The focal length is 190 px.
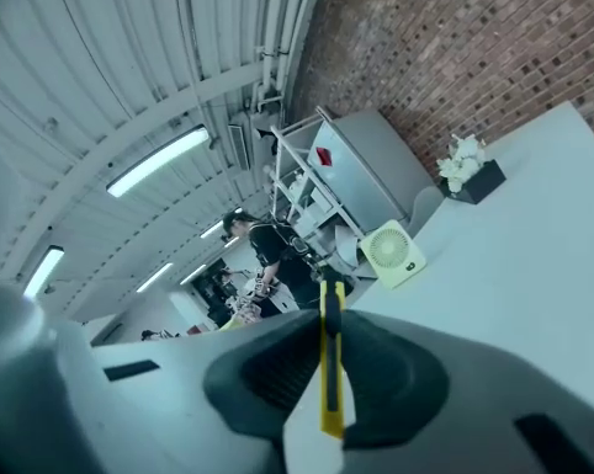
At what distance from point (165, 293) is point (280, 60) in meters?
6.36

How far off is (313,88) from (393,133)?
1.14m

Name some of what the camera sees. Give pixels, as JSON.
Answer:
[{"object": "black slider", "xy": [332, 372]}]

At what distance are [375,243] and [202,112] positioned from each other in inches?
86.02

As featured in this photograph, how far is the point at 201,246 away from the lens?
4.98 metres

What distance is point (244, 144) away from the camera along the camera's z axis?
2.58 m

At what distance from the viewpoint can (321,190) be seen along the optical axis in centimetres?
164.3

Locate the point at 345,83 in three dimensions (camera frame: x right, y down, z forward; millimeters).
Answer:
(400, -1423, 1342)

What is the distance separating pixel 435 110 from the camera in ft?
2.92

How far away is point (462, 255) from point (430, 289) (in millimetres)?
114

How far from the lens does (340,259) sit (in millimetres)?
2556

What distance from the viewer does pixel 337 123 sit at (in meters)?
1.11

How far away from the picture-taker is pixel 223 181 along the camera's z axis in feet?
11.67

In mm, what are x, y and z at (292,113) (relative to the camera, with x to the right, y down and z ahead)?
(-115, -1739, 2332)

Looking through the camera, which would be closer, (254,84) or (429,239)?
(429,239)

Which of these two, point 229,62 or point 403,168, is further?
point 229,62

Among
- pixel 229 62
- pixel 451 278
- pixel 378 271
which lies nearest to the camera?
pixel 451 278

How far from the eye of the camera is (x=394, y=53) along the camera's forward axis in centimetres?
82.3
